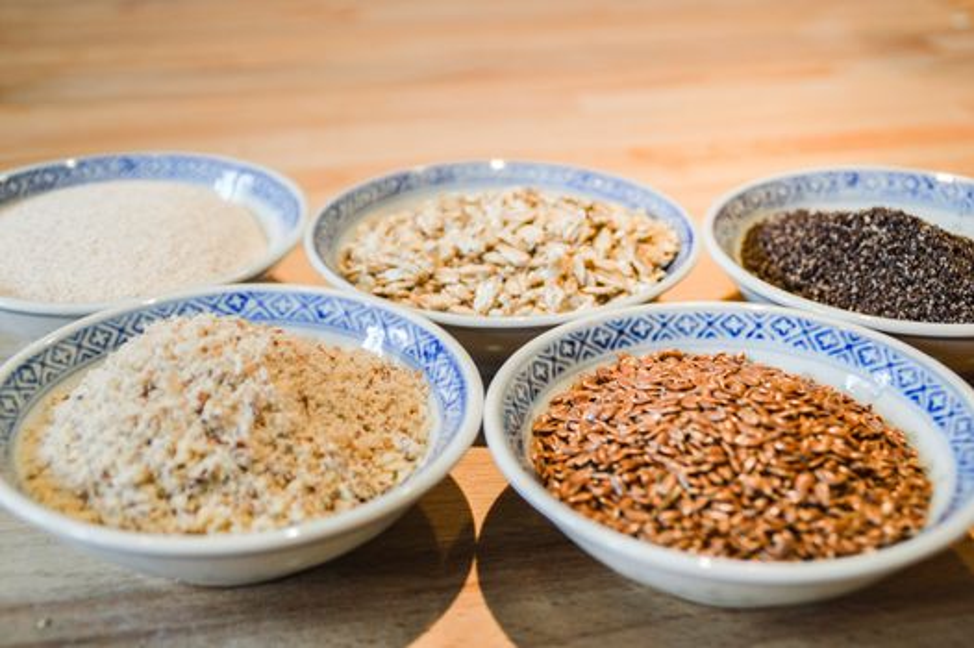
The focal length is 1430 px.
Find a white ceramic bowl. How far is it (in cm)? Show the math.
Pixel: (474, 178)
Endpoints: (308, 230), (697, 245)
Apparent size = sqrt((697 - 308)^2 + (245 - 230)^2) = 389 px
True size ≈ 10.4 cm
Depth = focal length * true size / apparent size = 1430 * 10.4 / 389 = 38.2 cm
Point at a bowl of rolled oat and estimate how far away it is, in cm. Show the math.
Pixel: (502, 245)
Endpoints: (306, 245), (695, 249)
Apparent size = sqrt((695 - 306)^2 + (249 - 245)^2) = 389 px
True size ≈ 9.6 cm
Depth = focal length * true size / apparent size = 1430 * 9.6 / 389 = 35.3 cm
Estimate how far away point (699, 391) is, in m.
0.293
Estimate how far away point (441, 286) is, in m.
0.341
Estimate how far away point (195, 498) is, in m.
0.271
